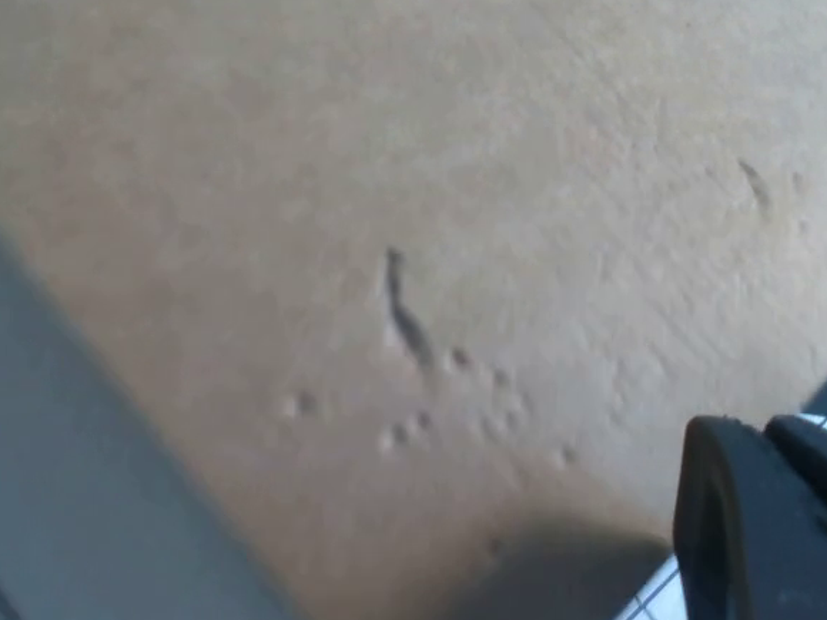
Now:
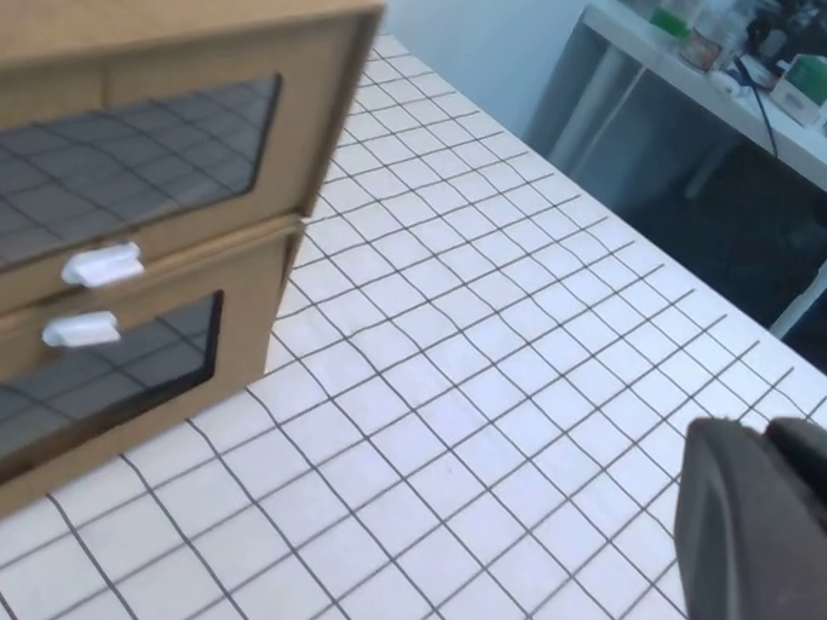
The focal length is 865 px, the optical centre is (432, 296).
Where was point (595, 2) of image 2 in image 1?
out of view
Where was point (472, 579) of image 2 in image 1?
out of view
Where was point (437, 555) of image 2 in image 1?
out of view
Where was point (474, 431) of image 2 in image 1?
hidden
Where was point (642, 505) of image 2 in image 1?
out of view
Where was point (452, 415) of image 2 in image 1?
hidden
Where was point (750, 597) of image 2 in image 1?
on the gripper
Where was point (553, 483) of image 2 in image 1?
out of view
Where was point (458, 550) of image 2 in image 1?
out of view
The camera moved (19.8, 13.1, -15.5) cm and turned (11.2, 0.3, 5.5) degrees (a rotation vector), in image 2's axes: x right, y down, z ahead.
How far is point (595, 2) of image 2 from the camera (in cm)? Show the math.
Same point in image 1: out of view, so can't triangulate
Estimated depth ≈ 141.2 cm
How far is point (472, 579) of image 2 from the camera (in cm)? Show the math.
Same point in image 1: out of view, so can't triangulate
Estimated depth ≈ 53.6 cm
